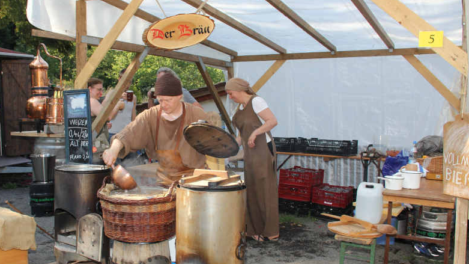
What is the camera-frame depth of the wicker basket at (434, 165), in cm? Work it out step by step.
Edge pixels: (422, 164), (442, 164)
True span across the line of sight ~ 21.9 cm
Span in pixels = 442 - 422 = 20 px
Focal length ~ 430 px
Depth = focal length * true span / span in pixels = 430 * 21.9 / 20 = 470.9 cm
